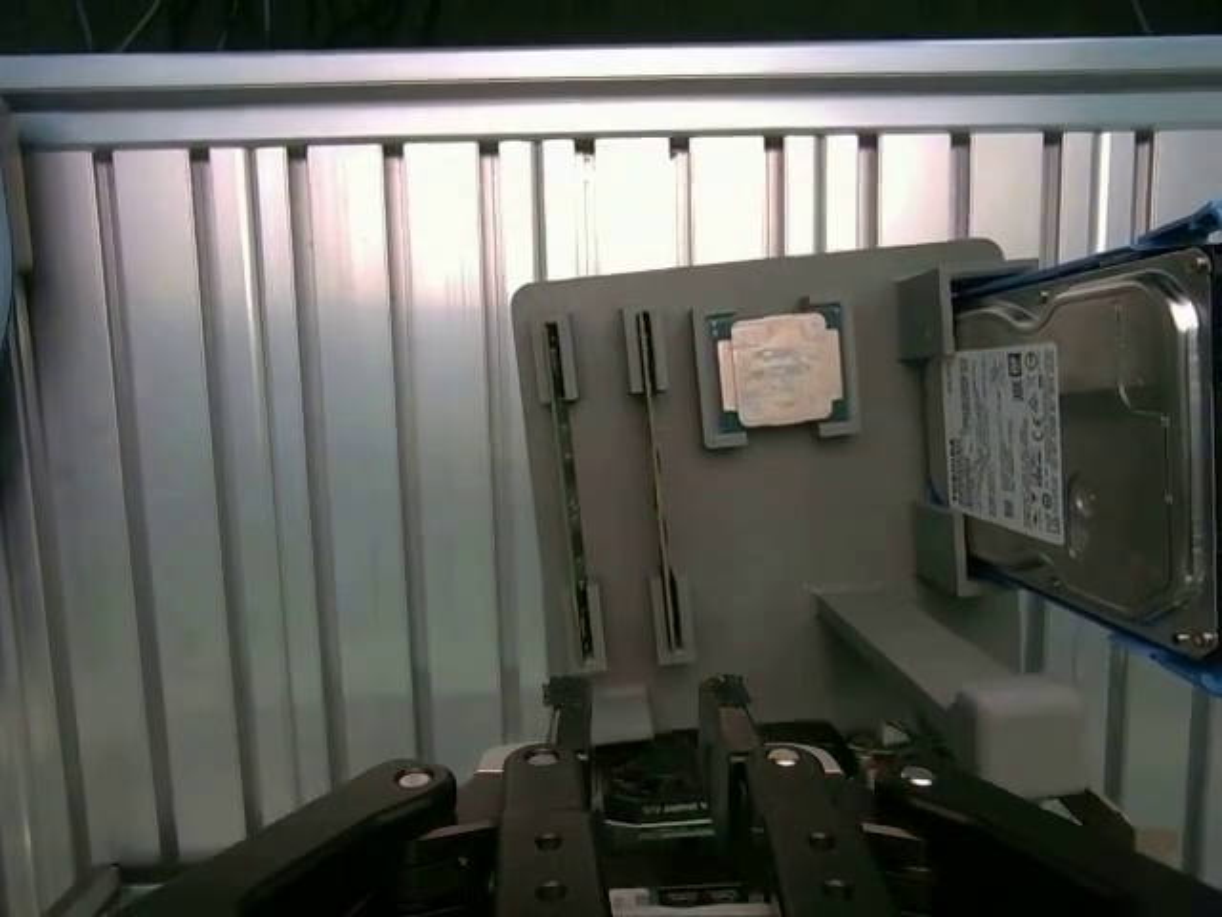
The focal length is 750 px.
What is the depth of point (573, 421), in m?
0.316
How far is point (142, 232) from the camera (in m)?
0.312
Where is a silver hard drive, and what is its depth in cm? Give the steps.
Pixel: (1075, 386)
Edges: (1068, 277), (1073, 608)
Size in the image = √((1073 - 1068)² + (608 - 277)²) = 331 px
Real size ≈ 10.0 cm
Distance = focal length · real size / size in the image = 750 · 10.0 / 331 = 22.7 cm
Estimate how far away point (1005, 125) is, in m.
0.318
